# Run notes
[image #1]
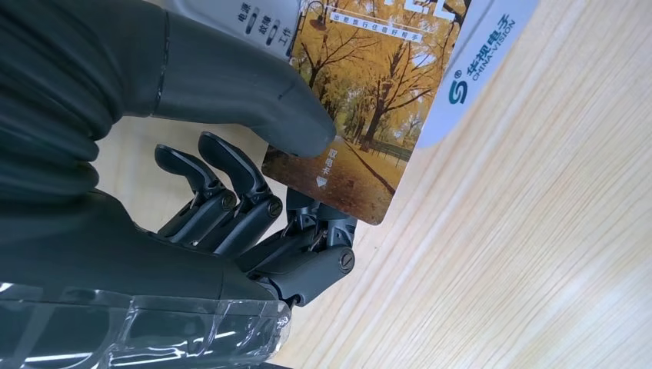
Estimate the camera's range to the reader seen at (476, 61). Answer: About 0.122 meters
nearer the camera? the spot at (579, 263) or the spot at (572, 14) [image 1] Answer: The spot at (572, 14)
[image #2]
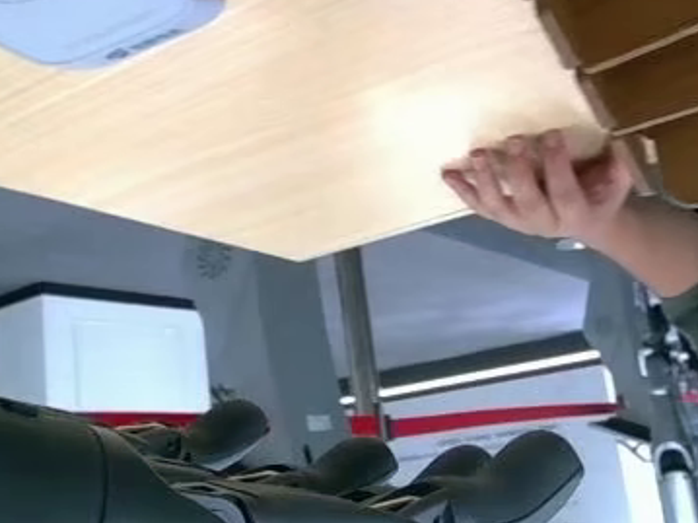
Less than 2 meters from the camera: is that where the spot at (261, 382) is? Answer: Yes
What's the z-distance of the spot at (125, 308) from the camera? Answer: About 3.906 meters
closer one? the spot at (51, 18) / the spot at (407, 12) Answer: The spot at (51, 18)
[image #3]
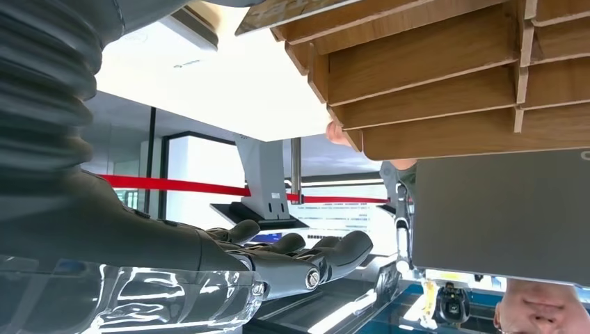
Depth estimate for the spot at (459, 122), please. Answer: About 0.193 meters
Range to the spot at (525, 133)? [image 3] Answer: About 0.175 meters
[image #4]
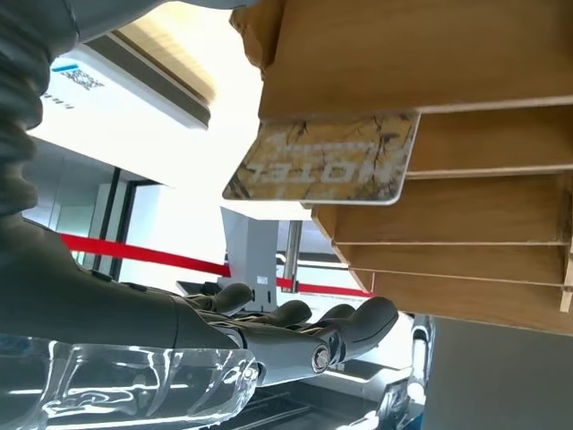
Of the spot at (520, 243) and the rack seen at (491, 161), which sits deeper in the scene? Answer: The spot at (520, 243)
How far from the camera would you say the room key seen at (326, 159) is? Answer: About 0.111 meters
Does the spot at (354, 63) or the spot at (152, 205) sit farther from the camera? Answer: The spot at (152, 205)
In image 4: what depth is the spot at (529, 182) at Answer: About 0.148 meters
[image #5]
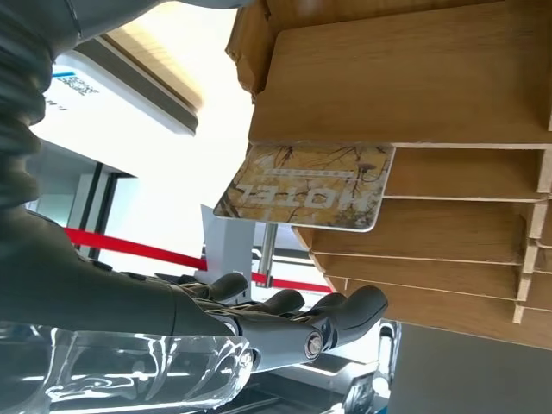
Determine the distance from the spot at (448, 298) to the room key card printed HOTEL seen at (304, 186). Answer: About 0.137 meters
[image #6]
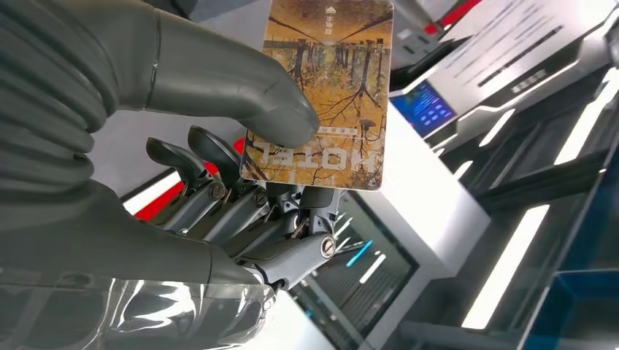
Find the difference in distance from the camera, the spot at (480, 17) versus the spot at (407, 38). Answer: About 4.270 meters
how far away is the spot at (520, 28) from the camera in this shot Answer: About 5.233 meters
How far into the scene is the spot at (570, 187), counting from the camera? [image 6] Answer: About 2.979 meters
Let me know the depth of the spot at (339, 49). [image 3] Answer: About 0.187 meters
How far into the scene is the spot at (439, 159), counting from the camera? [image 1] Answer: About 0.161 meters
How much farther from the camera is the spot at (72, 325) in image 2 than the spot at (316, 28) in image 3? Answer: 3.538 meters
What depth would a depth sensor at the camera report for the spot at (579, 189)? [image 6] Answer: About 2.850 meters
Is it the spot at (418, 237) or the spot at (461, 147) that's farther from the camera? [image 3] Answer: The spot at (418, 237)
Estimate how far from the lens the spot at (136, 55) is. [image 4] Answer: About 0.240 meters
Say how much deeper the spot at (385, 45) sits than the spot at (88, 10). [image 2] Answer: About 0.105 meters
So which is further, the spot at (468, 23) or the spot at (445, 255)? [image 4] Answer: The spot at (445, 255)
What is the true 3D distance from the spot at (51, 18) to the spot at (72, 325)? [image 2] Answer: About 3.569 meters
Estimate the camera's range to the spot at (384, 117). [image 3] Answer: About 0.193 meters
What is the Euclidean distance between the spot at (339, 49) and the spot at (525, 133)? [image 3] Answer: About 0.122 meters
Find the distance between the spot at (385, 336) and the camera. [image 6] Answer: About 3.133 meters
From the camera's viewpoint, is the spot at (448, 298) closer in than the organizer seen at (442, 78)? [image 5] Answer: No
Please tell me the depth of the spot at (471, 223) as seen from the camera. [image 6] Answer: About 3.425 meters
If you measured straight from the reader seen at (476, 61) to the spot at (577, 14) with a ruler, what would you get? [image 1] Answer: About 0.059 meters
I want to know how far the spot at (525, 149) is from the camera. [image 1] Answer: About 0.162 meters
